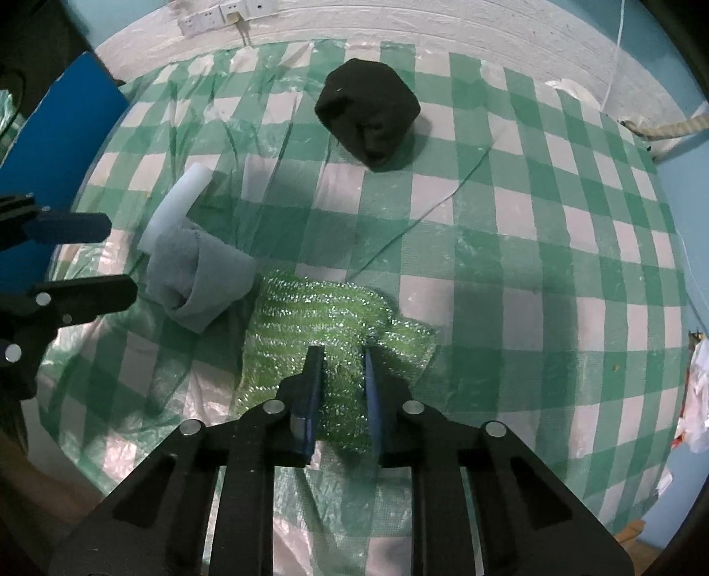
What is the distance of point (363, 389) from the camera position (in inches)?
4.35

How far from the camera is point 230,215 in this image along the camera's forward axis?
0.157 m

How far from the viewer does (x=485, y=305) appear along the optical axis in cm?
13.6

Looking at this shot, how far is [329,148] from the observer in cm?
16.5

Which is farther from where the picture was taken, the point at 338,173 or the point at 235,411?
the point at 338,173

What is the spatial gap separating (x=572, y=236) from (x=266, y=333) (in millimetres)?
207

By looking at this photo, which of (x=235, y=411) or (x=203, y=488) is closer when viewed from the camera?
(x=203, y=488)

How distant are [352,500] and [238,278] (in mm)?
122

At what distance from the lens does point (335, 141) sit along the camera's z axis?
16.5 centimetres

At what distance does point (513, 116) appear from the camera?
15.7cm

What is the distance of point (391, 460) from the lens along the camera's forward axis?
64mm

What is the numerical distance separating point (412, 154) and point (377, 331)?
0.117m

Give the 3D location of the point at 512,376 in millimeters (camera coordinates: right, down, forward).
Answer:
(93, 49, 123)

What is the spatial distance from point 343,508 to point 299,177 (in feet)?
0.619

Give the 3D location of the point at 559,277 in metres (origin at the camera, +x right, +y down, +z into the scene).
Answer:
(0.138, -0.006, 0.134)

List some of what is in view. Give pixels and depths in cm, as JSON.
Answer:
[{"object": "green bubble wrap", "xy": [319, 319], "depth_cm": 12.8}]

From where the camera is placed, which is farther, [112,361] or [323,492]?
[112,361]

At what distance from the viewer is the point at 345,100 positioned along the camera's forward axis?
0.122m
